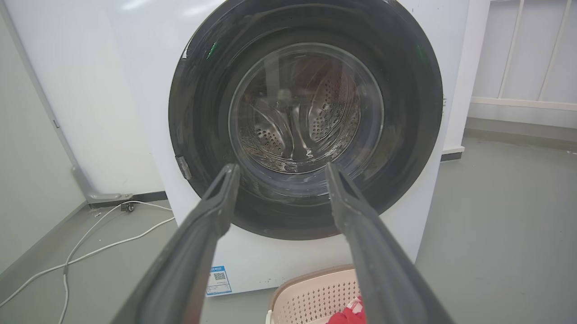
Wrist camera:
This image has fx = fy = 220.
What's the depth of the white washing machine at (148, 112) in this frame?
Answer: From where the picture was taken, the white washing machine at (148, 112) is about 39.2 centimetres away.
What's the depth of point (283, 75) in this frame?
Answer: The camera sees point (283, 75) at a depth of 41.6 centimetres.
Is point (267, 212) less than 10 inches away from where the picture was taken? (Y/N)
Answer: N
